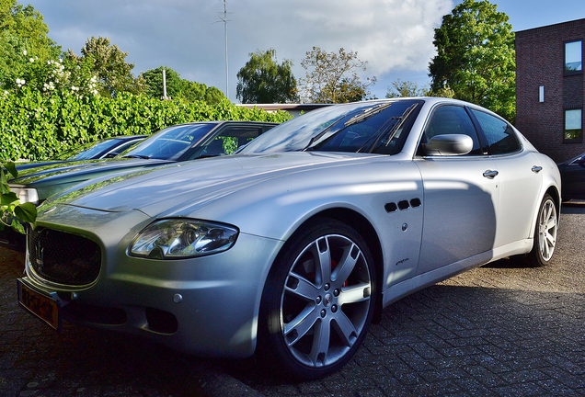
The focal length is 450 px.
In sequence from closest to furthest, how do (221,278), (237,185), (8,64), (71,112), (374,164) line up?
(221,278)
(237,185)
(374,164)
(71,112)
(8,64)

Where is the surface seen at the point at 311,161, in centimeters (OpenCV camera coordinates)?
(11, -22, 262)

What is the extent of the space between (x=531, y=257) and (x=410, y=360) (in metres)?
2.38

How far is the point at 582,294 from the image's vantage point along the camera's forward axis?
3512 mm

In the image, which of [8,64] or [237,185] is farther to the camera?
[8,64]

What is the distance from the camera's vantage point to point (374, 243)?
2.45 m

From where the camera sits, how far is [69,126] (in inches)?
409

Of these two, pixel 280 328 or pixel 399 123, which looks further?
pixel 399 123

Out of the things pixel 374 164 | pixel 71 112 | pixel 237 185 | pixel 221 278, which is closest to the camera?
pixel 221 278

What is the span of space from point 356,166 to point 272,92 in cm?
5095

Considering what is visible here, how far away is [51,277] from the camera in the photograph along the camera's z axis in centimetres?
221

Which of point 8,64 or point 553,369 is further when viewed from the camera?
point 8,64

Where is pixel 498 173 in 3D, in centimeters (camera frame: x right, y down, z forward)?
(156, -19, 342)

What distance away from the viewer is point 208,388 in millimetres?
1970

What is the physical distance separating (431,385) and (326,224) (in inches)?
36.1

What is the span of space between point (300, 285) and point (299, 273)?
0.08 m

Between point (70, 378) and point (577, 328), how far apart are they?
2.95 metres

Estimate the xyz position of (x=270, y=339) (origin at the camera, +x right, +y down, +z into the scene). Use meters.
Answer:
(-0.09, 0.61, 1.95)

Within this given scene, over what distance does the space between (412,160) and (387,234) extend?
0.61m

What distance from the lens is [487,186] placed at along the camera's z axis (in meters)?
3.24

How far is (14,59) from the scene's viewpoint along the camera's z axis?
3912 centimetres

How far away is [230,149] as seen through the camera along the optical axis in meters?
5.63

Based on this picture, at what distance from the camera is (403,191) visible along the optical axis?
259 centimetres
